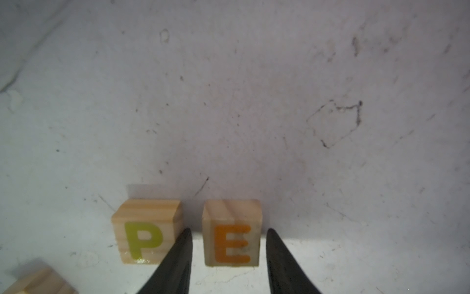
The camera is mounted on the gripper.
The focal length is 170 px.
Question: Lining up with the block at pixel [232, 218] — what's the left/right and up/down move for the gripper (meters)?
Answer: 0.001 to the right, then 0.023 up

